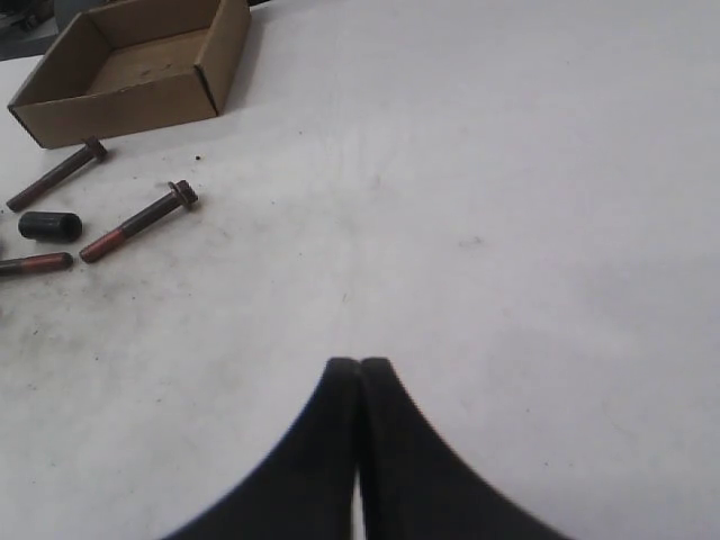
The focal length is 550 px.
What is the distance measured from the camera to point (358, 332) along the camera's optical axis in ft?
0.83

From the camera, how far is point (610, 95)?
330mm

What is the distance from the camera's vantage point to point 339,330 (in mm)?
257

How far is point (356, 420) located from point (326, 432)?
1.0cm

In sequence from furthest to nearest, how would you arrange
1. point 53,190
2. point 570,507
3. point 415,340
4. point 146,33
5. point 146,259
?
1. point 146,33
2. point 53,190
3. point 146,259
4. point 415,340
5. point 570,507

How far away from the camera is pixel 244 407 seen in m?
0.24

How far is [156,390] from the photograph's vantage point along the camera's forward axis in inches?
10.08

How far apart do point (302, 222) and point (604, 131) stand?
177 mm

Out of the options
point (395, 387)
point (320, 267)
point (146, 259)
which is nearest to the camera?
point (395, 387)

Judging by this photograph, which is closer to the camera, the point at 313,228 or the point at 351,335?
the point at 351,335

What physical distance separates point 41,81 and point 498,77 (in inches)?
13.90

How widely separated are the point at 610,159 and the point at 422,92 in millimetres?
132

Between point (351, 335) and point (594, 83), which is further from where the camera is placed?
point (594, 83)

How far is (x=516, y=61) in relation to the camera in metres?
0.37

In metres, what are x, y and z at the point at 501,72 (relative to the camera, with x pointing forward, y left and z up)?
(0.369, -0.095, 0.115)

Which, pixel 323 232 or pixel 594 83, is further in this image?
pixel 594 83

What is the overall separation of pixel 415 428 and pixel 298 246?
21.8 cm

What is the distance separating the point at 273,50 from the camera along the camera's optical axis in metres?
0.46

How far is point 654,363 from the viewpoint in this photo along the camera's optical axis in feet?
0.71

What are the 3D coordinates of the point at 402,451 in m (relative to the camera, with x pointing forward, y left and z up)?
(0.080, -0.006, -0.030)

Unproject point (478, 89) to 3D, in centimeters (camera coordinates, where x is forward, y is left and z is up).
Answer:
(36.2, -7.8, 10.2)

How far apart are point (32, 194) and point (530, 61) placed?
35.0 centimetres

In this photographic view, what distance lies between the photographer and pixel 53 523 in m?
0.22
